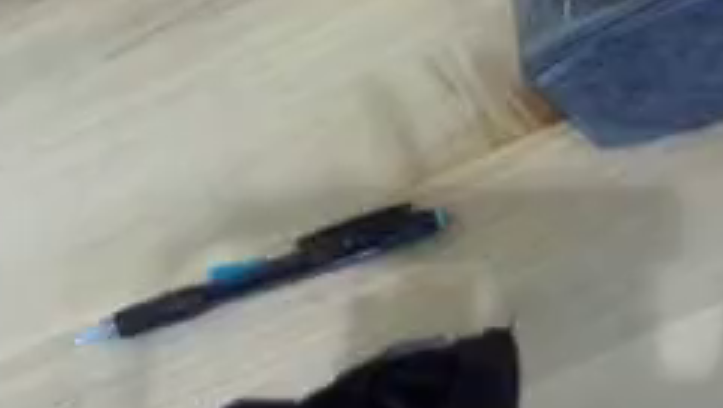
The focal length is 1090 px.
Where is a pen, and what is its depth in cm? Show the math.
Position in the image: (394, 226)
Edges: (86, 331), (441, 212)
Size in pixels = sqrt((441 - 86)^2 + (331 - 212)^2) = 374 px
Physical size: about 14.4 cm
Distance from the camera = focal length * physical size / size in pixels = 1090 * 14.4 / 374 = 42.0 cm
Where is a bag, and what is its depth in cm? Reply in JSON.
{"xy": [694, 28], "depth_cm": 36.1}
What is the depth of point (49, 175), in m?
0.419
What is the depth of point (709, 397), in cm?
43.9
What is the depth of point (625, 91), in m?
0.392
